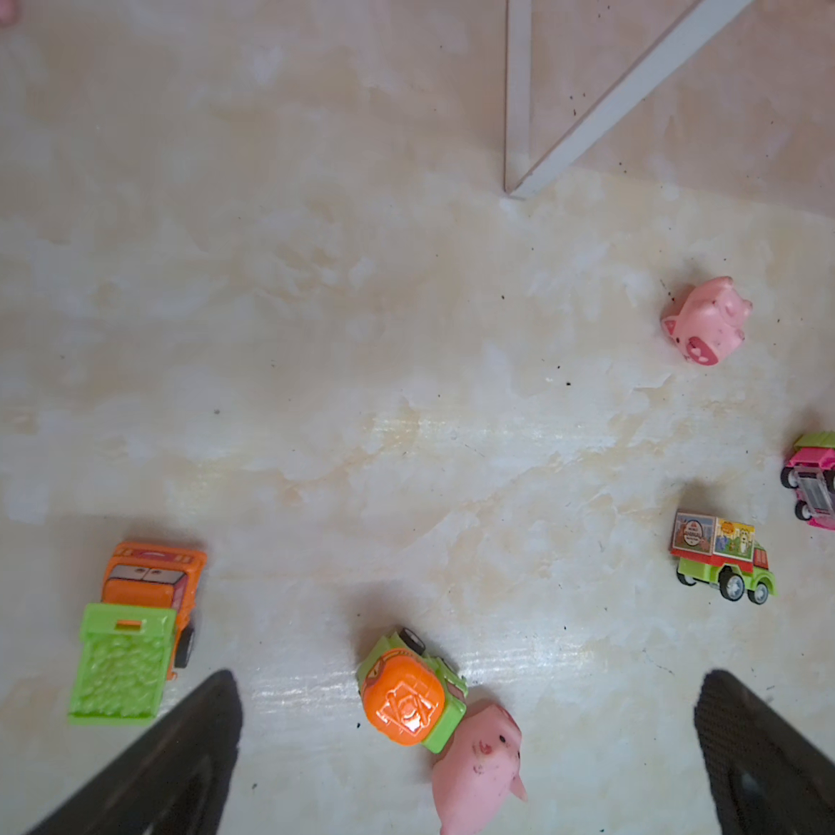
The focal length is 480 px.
1. Using top-left origin pixel coordinates, which of the striped truck or the orange-and-green car has the maximum vertical coordinate? Format: JSON
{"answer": "the orange-and-green car"}
2. Which would a vertical shutter slit moving right-to-left across the frame expose first, the striped truck or the orange-and-green car? Format: JSON
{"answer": "the striped truck"}
3. To put a marker next to the orange-and-green car on the side nearest the striped truck, should it go on the left or right of the orange-and-green car in the photo? Format: JSON
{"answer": "right"}
4. If the image is covered over from the bottom upward, is the orange-and-green car hidden before the striped truck? Format: JSON
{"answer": "yes"}
